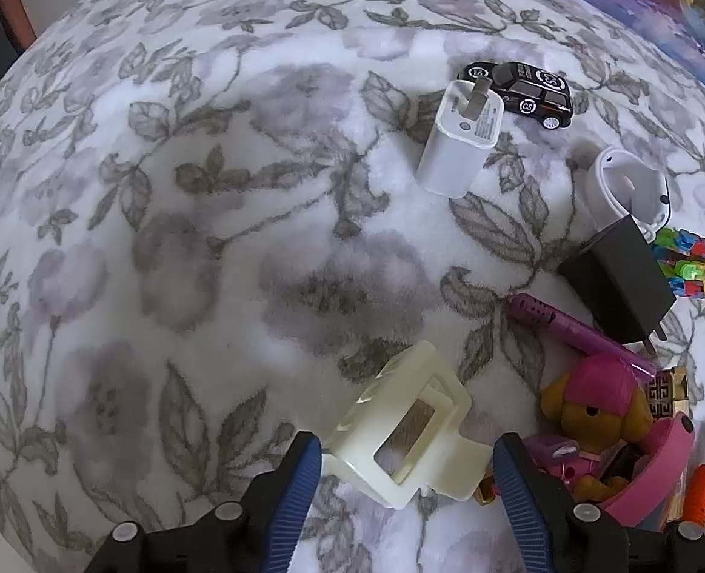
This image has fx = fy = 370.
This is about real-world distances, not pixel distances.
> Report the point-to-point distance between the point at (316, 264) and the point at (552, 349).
0.113 metres
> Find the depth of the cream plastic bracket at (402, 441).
0.136 metres
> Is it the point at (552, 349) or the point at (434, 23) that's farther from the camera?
The point at (434, 23)
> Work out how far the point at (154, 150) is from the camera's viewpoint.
0.183 metres
